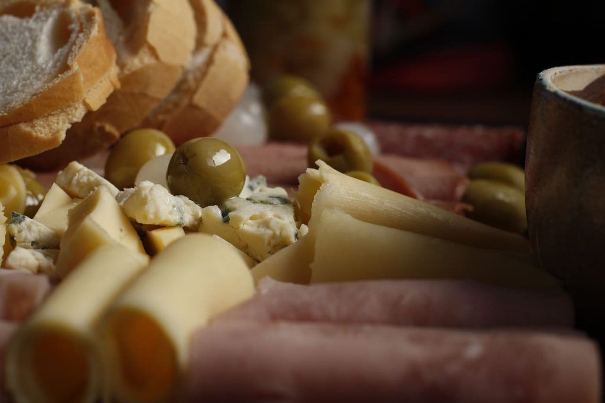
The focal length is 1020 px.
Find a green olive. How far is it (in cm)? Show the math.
Pixel: (206, 171)
Edges: (168, 169), (245, 174)
Span in pixels = √((245 − 168)² + (174 − 169)²) = 77 px
Real span ≈ 2.3 cm
Distance = focal length × real span ÷ span in pixels = 1020 × 2.3 ÷ 77 = 30.5 cm
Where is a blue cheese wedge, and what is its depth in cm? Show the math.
Pixel: (254, 223)
Edges: (201, 223), (296, 223)
Span in pixels = 296 − 201 = 95 px
Real span ≈ 2.6 cm
Distance = focal length × real span ÷ span in pixels = 1020 × 2.6 ÷ 95 = 27.9 cm
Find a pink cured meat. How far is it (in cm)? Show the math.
Pixel: (407, 304)
Edges: (219, 317), (572, 306)
Span in pixels = √((572 − 219)² + (317 − 306)²) = 353 px
Real span ≈ 8.5 cm
Distance = focal length × real span ÷ span in pixels = 1020 × 8.5 ÷ 353 = 24.6 cm
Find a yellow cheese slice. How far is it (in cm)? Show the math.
Pixel: (409, 256)
Edges: (316, 244), (558, 283)
Span in pixels = √((558 − 316)² + (283 − 244)²) = 245 px
Real span ≈ 6.3 cm
Distance = focal length × real span ÷ span in pixels = 1020 × 6.3 ÷ 245 = 26.2 cm
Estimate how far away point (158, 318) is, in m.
0.223
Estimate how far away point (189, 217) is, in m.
0.284
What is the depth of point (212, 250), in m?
0.249
